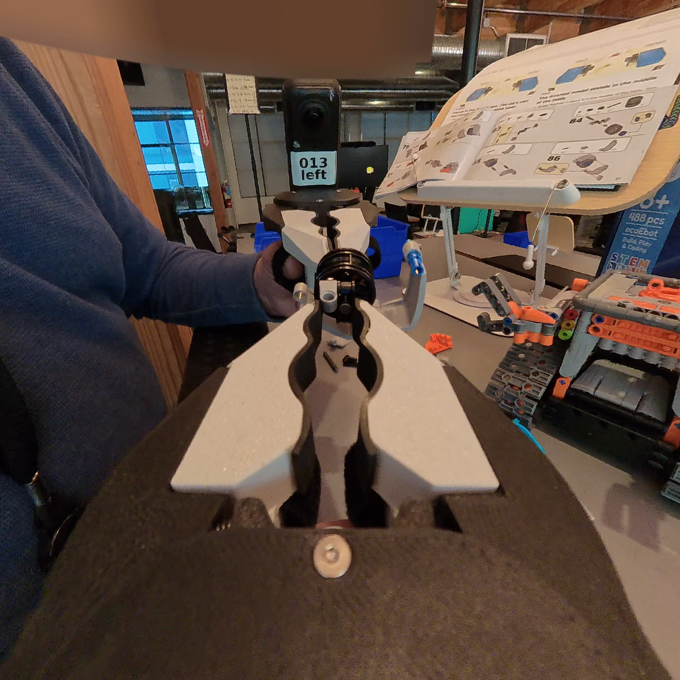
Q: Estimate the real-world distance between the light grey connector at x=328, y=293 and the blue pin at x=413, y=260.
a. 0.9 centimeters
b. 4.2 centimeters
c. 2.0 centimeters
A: b. 4.2 centimeters
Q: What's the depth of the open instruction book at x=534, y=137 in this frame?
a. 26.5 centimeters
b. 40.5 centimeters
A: b. 40.5 centimeters
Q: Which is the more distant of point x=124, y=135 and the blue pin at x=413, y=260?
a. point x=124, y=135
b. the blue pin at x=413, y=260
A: a. point x=124, y=135
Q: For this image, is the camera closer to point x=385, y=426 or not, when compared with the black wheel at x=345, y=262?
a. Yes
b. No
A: a. Yes
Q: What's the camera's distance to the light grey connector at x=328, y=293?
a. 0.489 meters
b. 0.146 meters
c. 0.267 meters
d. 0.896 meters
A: b. 0.146 meters
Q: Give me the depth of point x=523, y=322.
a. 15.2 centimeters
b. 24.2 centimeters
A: b. 24.2 centimeters
